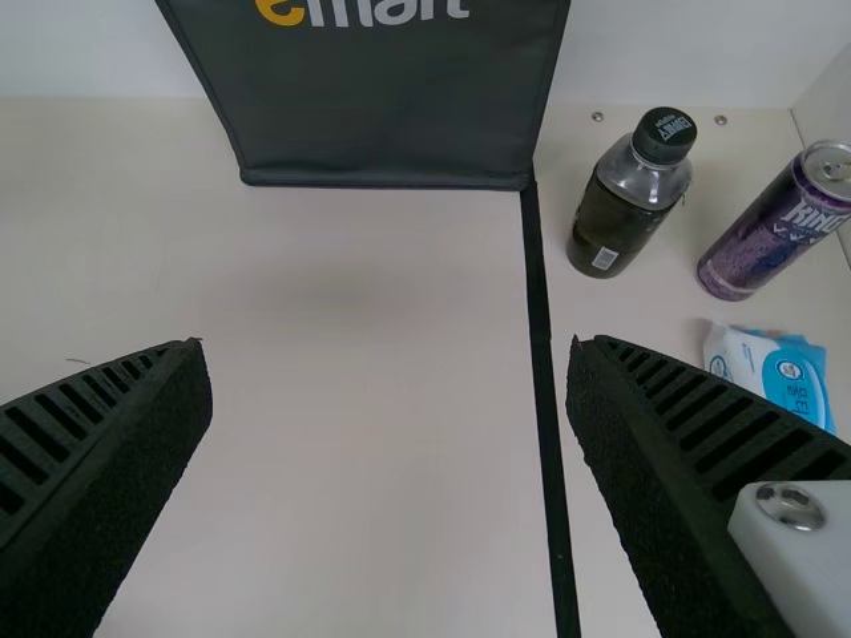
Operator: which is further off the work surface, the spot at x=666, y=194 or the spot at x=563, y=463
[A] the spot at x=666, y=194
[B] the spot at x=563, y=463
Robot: A
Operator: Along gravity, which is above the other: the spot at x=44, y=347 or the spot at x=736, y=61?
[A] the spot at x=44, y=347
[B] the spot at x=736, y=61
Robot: B
